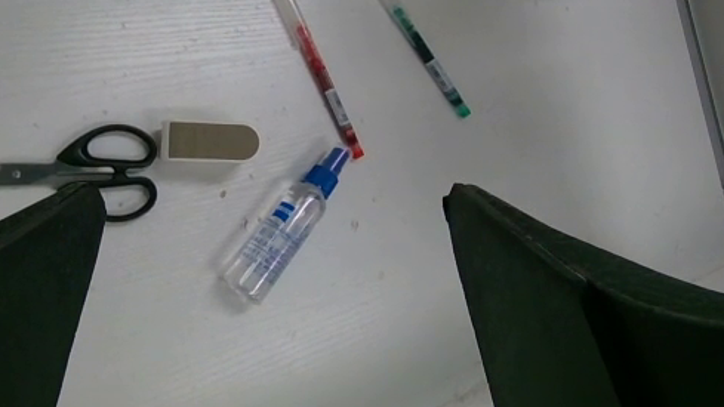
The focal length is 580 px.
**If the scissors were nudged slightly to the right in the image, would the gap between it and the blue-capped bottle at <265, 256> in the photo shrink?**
yes

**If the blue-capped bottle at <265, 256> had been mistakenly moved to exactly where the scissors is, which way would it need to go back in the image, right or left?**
right

